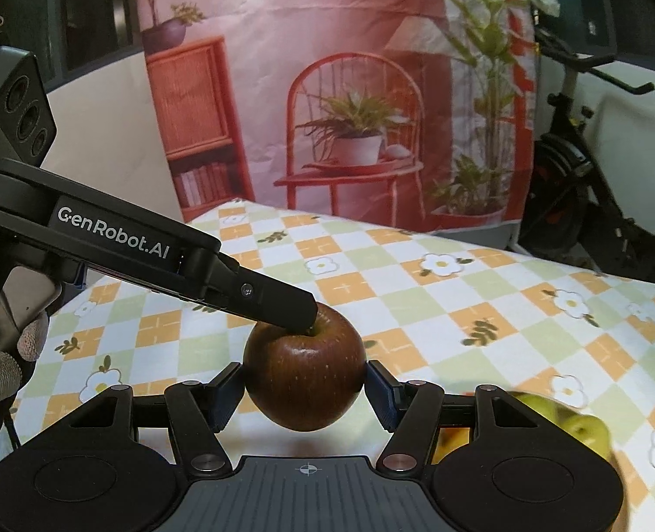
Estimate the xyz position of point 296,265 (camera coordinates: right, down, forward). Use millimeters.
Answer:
(-40, -1, 424)

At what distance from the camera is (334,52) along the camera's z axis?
732mm

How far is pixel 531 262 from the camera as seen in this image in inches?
15.66

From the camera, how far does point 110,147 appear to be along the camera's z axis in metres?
0.936

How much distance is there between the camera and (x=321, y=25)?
68.4 cm

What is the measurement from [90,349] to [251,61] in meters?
0.739

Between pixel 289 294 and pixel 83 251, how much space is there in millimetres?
78

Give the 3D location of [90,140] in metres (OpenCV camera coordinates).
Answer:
(-0.847, -0.483, 0.891)

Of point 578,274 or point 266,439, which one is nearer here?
point 266,439

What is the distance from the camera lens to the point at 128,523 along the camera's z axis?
0.103ft

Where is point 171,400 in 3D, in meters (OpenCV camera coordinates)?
(-0.043, 0.037, 0.077)

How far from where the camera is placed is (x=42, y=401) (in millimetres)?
228

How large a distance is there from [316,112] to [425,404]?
85.6 centimetres

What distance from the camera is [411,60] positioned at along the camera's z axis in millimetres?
781

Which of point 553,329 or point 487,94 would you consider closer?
point 553,329

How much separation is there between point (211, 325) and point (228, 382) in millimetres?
243

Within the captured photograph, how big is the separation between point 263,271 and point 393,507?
0.387 meters

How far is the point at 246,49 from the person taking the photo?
67.4cm

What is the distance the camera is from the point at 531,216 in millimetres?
1172

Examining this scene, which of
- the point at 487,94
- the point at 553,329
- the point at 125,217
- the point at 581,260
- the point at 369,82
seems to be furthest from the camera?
the point at 581,260

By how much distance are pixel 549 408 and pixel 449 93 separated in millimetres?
963

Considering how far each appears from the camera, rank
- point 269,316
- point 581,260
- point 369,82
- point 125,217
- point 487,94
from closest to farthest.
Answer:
point 125,217 → point 269,316 → point 369,82 → point 487,94 → point 581,260

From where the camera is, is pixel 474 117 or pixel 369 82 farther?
pixel 474 117
